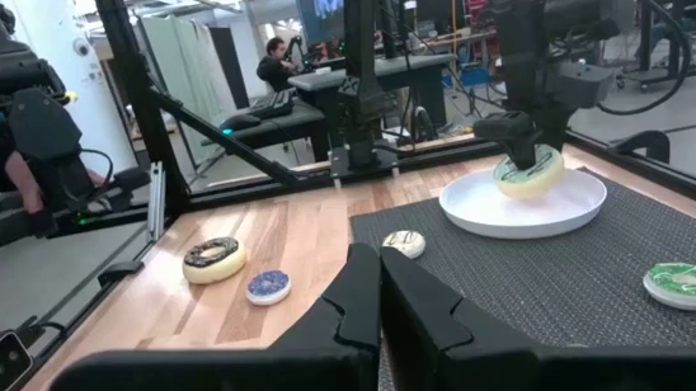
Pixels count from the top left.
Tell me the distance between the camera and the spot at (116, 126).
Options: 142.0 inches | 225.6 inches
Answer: 142.0 inches
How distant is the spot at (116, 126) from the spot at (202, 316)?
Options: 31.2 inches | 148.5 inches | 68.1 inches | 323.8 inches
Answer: 148.5 inches
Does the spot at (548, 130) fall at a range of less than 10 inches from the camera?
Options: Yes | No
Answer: No
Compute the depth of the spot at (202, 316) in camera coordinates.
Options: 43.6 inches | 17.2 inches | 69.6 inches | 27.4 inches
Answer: 17.2 inches
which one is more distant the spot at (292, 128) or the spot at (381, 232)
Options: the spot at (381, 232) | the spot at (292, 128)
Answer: the spot at (292, 128)
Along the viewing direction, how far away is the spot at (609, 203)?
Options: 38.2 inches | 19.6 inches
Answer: 19.6 inches
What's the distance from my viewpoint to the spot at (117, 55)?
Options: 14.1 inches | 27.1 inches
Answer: 27.1 inches
